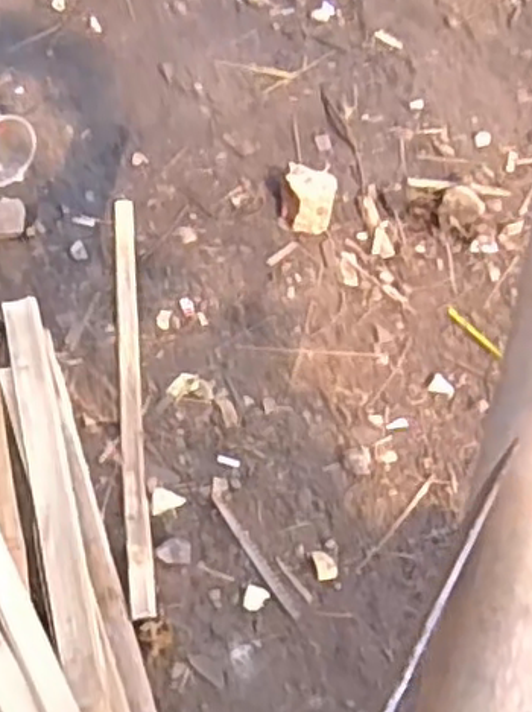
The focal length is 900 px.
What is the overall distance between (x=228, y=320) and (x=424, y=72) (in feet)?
1.806

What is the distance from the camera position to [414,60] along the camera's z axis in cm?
136.5

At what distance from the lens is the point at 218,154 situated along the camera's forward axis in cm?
122.8

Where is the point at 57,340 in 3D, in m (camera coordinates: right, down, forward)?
(-0.243, -0.019, 1.051)

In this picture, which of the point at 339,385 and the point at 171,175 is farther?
the point at 171,175

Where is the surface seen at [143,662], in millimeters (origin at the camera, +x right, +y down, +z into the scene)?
(-117, 292, 866)

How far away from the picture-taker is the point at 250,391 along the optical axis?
103.8 cm

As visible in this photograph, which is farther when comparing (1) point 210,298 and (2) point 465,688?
(1) point 210,298

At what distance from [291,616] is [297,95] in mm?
752

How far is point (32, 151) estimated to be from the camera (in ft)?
3.944

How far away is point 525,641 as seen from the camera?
14.20 inches

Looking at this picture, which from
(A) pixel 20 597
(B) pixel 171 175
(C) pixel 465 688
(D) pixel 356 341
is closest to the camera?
(C) pixel 465 688

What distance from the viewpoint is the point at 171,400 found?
40.24 inches

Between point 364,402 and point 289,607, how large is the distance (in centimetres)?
25.4

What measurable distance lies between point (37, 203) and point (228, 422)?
0.402m

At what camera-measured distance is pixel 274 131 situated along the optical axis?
4.139 ft

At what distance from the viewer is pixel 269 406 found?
1.029m

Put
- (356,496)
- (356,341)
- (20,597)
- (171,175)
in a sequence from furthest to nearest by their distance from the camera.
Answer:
(171,175) → (356,341) → (356,496) → (20,597)

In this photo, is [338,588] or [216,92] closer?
[338,588]

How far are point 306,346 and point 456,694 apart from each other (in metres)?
0.735

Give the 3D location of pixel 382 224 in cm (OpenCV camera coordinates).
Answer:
(15.3, -17.3, 118.5)

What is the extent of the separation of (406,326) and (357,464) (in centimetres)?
20.5

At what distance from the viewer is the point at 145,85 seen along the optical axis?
128.9 cm
